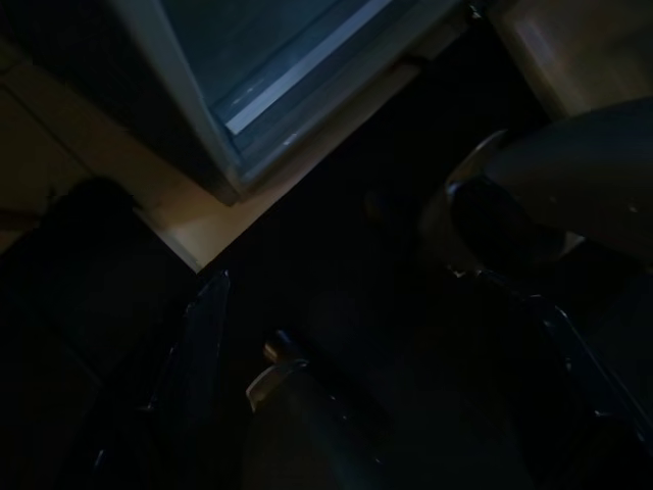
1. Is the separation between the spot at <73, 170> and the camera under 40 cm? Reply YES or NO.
NO
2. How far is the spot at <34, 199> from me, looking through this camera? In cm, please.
59.9 cm
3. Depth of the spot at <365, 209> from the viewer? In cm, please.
67.4 cm
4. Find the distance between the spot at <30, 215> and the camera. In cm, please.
58.9 cm
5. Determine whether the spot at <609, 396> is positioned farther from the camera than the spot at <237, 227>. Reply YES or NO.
NO
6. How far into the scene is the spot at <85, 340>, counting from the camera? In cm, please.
59.0 cm
